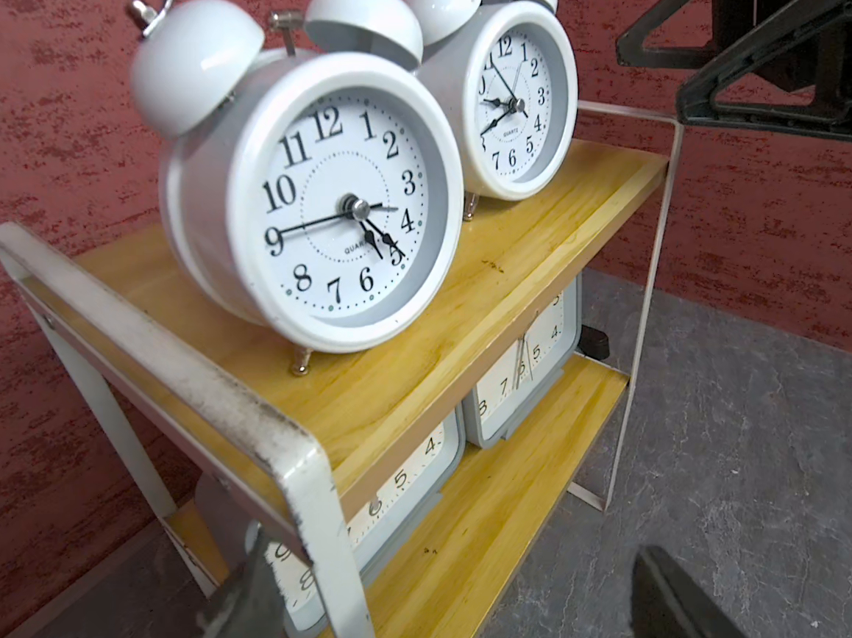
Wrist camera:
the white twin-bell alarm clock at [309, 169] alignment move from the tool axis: 4.2 centimetres left; 5.3 centimetres up
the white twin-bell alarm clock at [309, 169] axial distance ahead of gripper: 8.3 centimetres
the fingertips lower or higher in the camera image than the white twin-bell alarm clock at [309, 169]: lower
